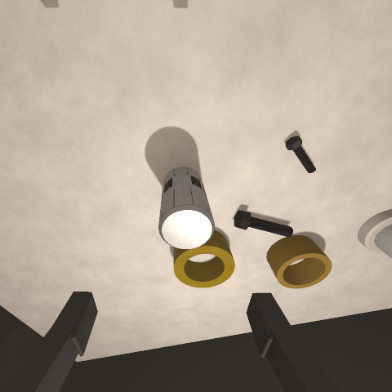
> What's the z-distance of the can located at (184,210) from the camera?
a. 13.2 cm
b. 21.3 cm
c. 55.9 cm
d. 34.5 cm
b
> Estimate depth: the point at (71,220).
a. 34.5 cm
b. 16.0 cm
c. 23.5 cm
a
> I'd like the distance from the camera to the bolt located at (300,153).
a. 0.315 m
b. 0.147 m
a
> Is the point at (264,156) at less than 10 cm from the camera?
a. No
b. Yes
a
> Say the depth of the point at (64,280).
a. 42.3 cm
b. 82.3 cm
a
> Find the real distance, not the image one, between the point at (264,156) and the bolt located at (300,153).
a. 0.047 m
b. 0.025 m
a
